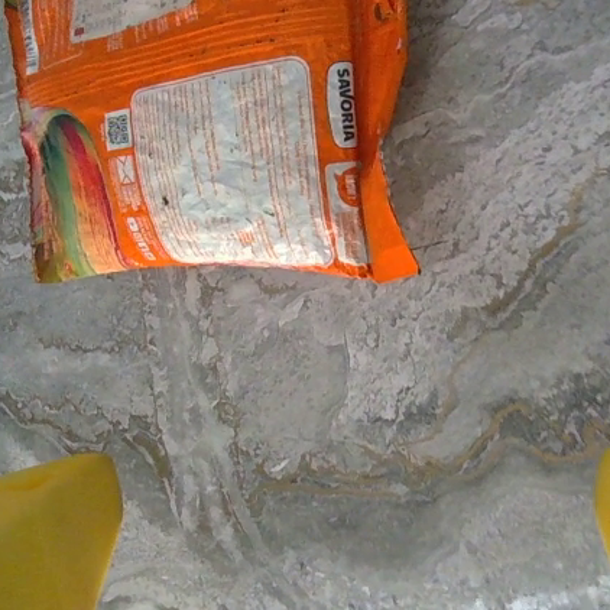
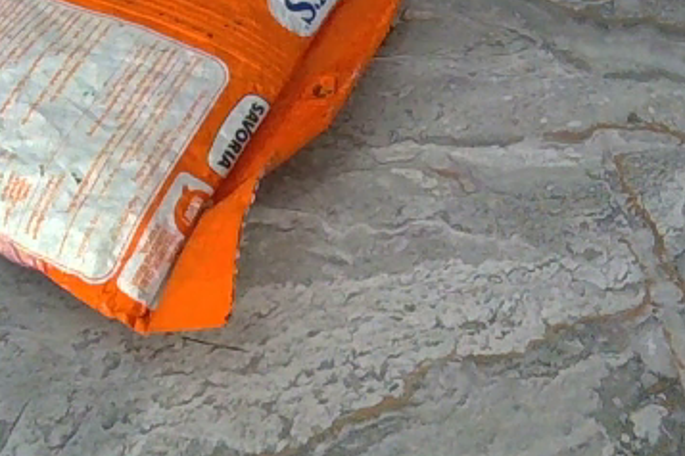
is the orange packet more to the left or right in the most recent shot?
Left
